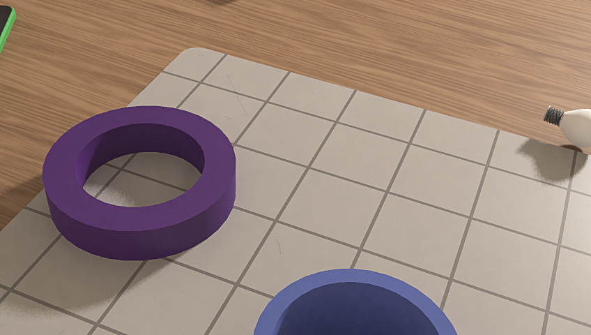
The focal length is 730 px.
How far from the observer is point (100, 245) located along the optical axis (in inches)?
15.80

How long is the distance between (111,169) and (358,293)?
0.197 metres

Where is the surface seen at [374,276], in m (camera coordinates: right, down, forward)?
(0.038, 0.052, 0.346)

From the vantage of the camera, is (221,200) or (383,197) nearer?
(221,200)

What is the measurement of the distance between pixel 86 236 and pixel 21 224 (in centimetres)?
4.9

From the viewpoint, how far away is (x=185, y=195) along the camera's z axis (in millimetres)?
415

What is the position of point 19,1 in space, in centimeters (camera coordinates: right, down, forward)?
(-23.5, -14.1, 61.8)

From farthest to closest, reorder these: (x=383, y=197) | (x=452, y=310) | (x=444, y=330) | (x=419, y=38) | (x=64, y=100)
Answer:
(x=419, y=38), (x=64, y=100), (x=383, y=197), (x=452, y=310), (x=444, y=330)

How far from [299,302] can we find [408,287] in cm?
5.2

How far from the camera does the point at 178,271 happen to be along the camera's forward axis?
15.86 inches

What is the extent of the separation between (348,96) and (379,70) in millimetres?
48

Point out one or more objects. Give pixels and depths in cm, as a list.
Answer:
- bulb (572, 125): 49.4 cm

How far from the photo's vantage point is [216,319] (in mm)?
380

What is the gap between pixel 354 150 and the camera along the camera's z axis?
0.491 metres

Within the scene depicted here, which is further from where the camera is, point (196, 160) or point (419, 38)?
point (419, 38)

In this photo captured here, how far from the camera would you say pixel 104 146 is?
1.507ft

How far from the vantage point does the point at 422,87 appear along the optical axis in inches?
21.85

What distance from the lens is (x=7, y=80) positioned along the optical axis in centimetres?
53.2
